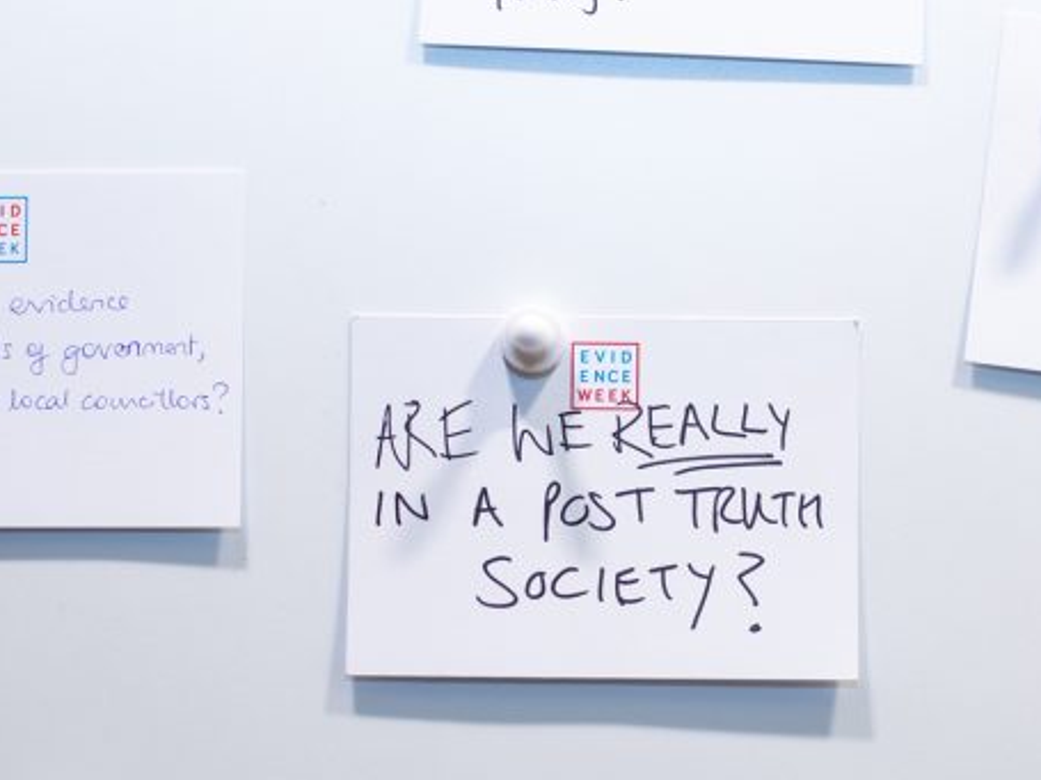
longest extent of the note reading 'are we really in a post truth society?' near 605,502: 14.8 cm
